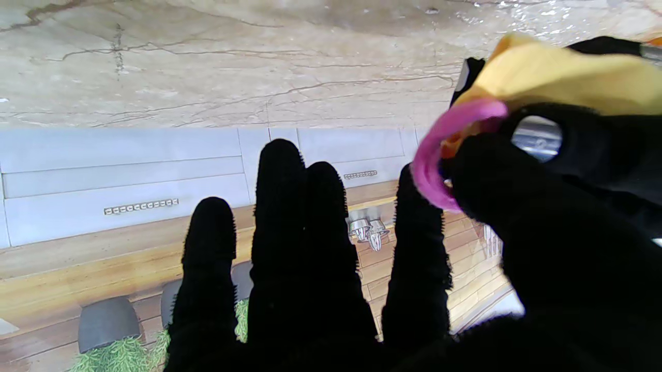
Operator: how far away is the spot at (x=72, y=52) from the camera in this shot
Roughly is fine.
Robot: 17 cm
Operator: For the log: distance between the spot at (x=349, y=65) and the spot at (x=507, y=218)? Roughly is fine.
Robot: 21 cm
Operator: For this image, determine the depth of the spot at (x=362, y=275). Roughly is fine.
Robot: 49 cm
Operator: Please give distance of the spot at (x=262, y=37) from the spot at (x=72, y=52). Roughly is fine.
Robot: 12 cm
Operator: farther from camera: the spot at (x=262, y=37) or the spot at (x=507, y=218)?
Robot: The spot at (x=262, y=37)
Operator: What is the depth value of the spot at (x=81, y=22)? Roughly is fine.
Robot: 15 cm
Operator: Pick the farther one: the spot at (x=385, y=172) or the spot at (x=349, y=65).
Robot: The spot at (x=385, y=172)
